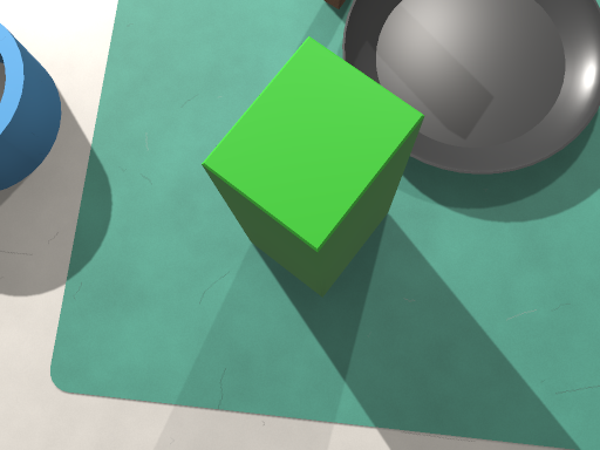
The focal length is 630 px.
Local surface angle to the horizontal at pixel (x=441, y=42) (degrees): 0
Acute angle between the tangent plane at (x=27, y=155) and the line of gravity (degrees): 0
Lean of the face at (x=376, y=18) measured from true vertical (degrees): 62
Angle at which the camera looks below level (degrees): 77
